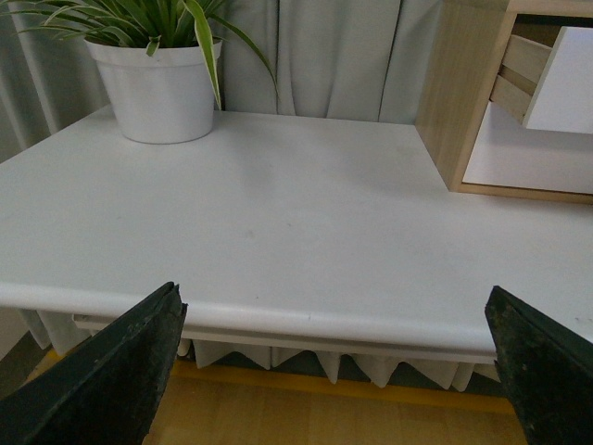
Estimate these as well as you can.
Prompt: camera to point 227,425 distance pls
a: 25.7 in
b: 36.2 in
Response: b

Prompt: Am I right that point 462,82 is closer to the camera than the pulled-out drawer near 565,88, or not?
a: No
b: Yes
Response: a

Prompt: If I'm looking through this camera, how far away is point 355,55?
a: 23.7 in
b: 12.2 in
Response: a

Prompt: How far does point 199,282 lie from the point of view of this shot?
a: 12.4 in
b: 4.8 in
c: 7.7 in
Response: a

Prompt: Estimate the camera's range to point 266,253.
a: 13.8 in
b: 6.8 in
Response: a

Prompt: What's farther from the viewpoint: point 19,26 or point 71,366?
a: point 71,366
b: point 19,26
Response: b

